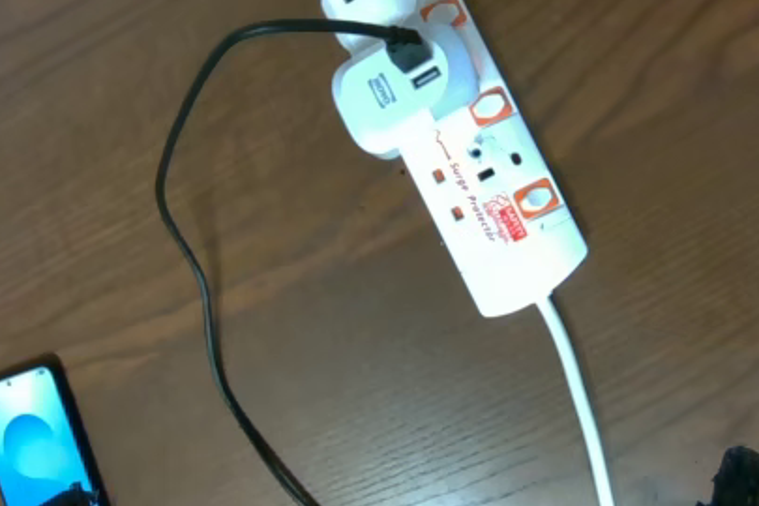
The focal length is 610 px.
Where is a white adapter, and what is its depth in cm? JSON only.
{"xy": [428, 109], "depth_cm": 28.7}
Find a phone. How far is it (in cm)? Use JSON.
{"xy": [23, 403], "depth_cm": 40.5}
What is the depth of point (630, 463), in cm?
33.5
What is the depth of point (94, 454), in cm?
40.6
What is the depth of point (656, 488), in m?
0.33
